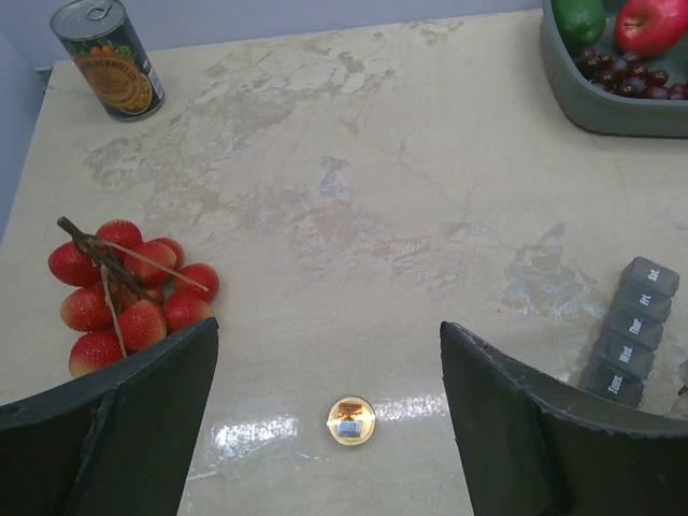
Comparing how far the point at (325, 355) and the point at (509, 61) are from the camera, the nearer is the point at (325, 355).
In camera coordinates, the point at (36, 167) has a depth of 47 centimetres.
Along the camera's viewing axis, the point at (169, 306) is 34 centimetres out.
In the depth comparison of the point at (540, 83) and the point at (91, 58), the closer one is the point at (91, 58).
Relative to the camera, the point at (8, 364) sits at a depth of 36 centimetres.
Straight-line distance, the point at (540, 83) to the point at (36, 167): 61 centimetres.
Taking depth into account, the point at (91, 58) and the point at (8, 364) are 31 centimetres apart.
